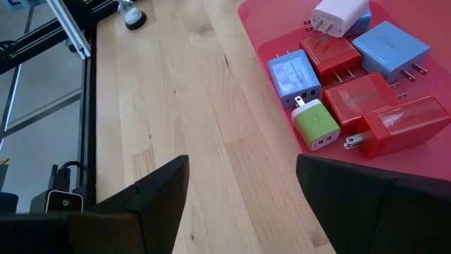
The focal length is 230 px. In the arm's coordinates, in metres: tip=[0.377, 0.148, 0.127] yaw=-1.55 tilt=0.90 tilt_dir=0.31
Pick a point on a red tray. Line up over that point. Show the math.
Red tray: pixel (273, 17)
Going straight down, the gripper lands at: (283, 208)
Offset right in the picture ≈ 0.017 m (measured in the arm's xy plane; from this camera angle, the point appears left of the landing spot)
Offset up in the picture ≈ 0.236 m
Picture right, in the arm's axes = (cos(yaw), sin(yaw)) = (cos(-1.55), sin(-1.55)) = (0.021, -1.000)
Picture up, in the arm's axes = (-sin(yaw), cos(yaw)) = (1.000, 0.021)
Move = offset right × picture right + offset up × picture up = 0.017 × (0.021, -1.000) + 0.236 × (1.000, 0.021) = (0.236, -0.012) m
Goal = tip + move = (0.377, 0.148) + (0.236, -0.012) = (0.613, 0.136) m
Length of the move = √(0.236² + (-0.012)²) = 0.236 m
Lined up before moving (within 0.02 m)? 0.236 ≥ 0.02, so no
